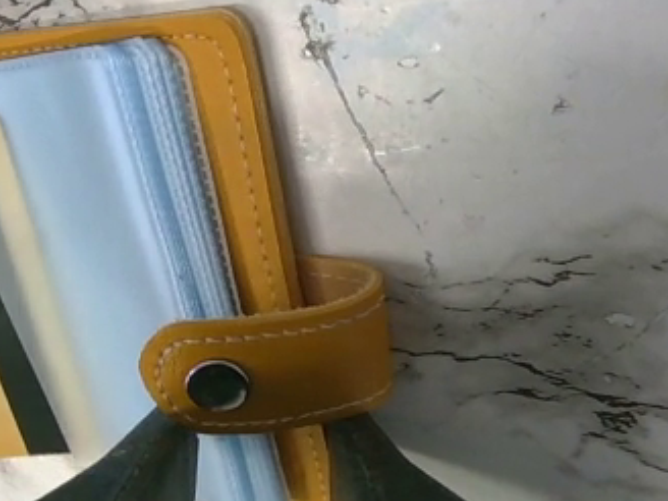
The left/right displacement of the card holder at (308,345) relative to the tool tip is 8 mm right.
